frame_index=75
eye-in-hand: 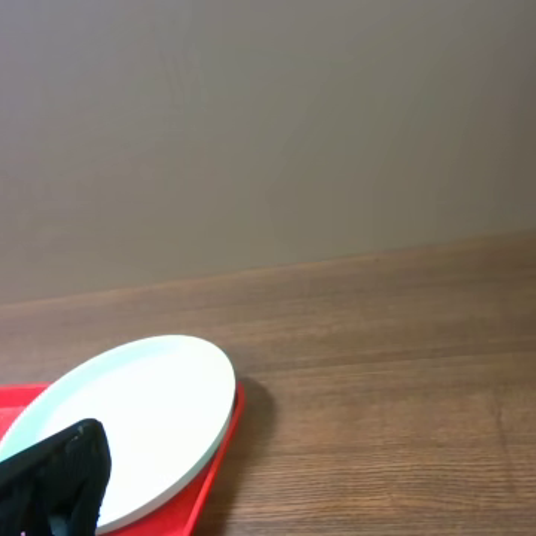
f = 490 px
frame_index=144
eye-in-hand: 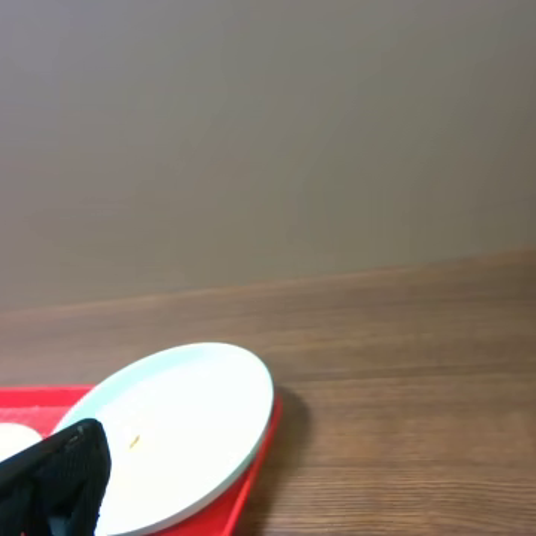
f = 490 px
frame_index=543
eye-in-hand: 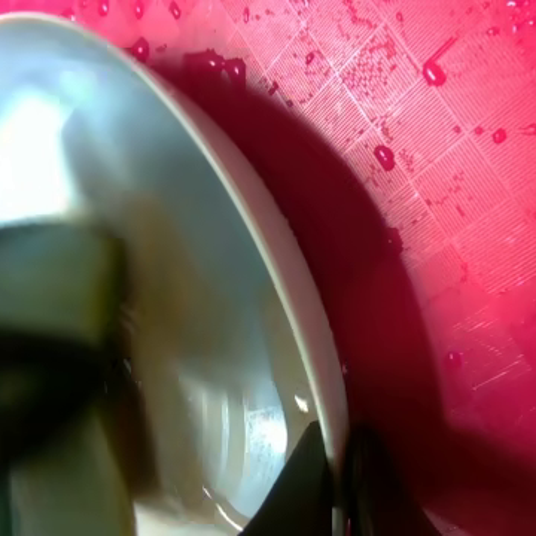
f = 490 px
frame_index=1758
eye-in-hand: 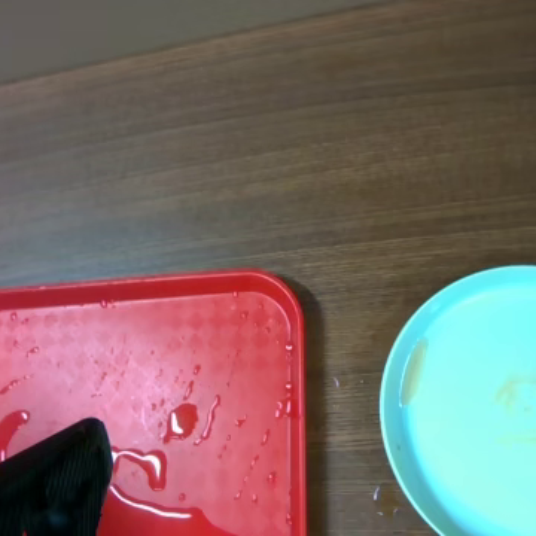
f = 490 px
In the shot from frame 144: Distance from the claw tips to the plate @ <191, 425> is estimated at thirty-three centimetres.
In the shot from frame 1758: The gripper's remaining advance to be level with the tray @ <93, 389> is twenty-three centimetres.
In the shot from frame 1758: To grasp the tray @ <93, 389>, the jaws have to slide left.
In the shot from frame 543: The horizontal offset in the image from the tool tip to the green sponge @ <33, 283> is seven centimetres left.
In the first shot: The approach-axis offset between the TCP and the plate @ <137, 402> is twenty-five centimetres.
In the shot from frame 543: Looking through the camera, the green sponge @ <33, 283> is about eleven centimetres away.
